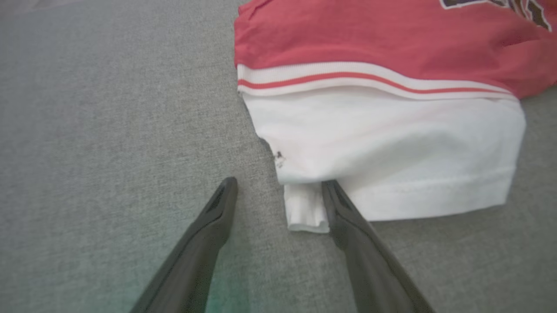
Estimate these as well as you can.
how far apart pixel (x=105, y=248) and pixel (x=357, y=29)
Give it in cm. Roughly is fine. ~18 cm
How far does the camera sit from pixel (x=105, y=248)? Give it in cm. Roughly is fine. ~9 cm
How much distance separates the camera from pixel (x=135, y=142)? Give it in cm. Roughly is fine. ~11 cm
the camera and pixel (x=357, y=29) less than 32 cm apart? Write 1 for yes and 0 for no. 1
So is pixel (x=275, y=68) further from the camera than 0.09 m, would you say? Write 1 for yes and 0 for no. 1
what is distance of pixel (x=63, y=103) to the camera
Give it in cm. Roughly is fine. ~13 cm
